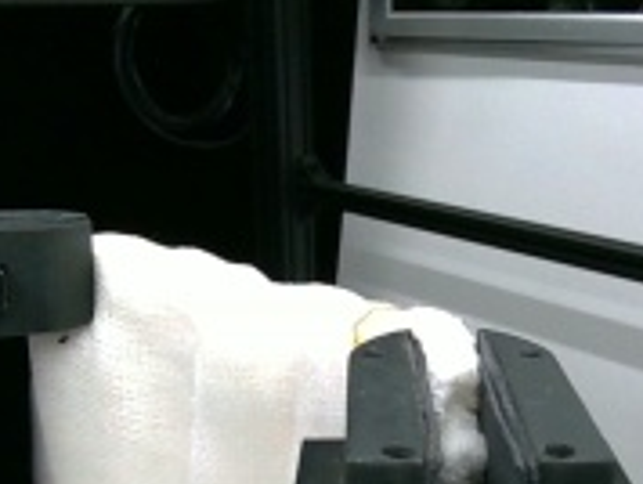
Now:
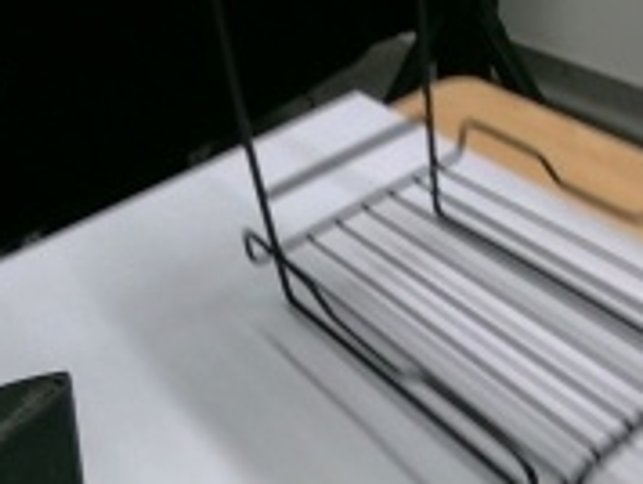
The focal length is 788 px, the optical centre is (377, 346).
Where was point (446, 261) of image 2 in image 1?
out of view
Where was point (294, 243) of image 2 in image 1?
out of view
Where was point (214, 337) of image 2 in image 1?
out of view
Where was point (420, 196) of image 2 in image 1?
out of view
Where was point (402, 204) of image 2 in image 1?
out of view
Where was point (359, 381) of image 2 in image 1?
out of view
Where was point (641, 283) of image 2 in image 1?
out of view
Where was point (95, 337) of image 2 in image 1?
out of view
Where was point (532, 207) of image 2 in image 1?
out of view
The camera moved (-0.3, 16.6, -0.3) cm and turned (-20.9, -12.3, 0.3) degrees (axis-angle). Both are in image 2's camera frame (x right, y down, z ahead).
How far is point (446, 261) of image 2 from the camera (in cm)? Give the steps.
Same point in image 1: out of view, so can't triangulate
Estimated depth ≈ 42.6 cm
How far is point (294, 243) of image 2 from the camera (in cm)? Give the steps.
Same point in image 1: out of view, so can't triangulate
Estimated depth ≈ 45.4 cm
